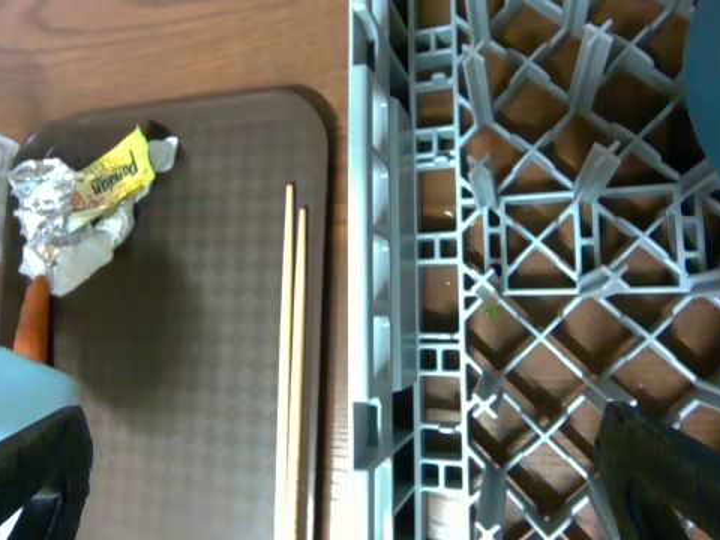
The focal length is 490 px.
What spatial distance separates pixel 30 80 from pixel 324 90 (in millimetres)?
305

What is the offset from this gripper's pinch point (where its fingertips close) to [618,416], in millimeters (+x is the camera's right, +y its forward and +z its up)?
(49, -7, 8)

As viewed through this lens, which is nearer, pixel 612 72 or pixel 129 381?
pixel 612 72

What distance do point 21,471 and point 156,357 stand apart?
0.32 m

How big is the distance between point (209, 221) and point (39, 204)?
0.454ft

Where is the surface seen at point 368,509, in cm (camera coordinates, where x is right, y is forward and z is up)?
(0.3, 21.4, -10.5)

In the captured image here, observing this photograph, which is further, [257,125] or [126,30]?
[126,30]

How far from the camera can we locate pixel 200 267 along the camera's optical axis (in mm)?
365

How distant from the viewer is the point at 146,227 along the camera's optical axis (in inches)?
15.12

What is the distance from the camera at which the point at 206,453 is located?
1.142 ft

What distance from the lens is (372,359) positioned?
8.86 inches

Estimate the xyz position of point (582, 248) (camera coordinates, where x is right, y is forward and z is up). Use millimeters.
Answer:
(126, 277, 12)

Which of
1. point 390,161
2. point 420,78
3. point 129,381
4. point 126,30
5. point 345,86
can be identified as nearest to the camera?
point 390,161

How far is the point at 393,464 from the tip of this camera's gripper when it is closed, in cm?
19.2

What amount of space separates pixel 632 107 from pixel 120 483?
0.44m

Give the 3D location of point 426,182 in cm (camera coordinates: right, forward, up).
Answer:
(4.3, 31.6, 5.7)

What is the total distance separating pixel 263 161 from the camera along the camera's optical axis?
357 mm

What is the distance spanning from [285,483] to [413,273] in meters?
0.17

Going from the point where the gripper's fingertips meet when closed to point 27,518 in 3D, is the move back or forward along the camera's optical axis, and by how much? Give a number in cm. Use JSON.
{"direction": "back", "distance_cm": 2.0}

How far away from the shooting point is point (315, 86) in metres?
0.35

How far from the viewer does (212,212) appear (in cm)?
36.6

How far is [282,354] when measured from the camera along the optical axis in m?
0.34

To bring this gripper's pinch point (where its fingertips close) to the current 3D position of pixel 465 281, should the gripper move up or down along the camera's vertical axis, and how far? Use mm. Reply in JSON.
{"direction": "up", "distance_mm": 28}

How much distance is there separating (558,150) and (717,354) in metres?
0.14

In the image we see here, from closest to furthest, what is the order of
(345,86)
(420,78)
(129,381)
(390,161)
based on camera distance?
(390,161), (420,78), (345,86), (129,381)

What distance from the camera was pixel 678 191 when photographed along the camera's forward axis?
26.2 cm

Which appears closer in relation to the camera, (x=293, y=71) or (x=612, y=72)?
(x=612, y=72)
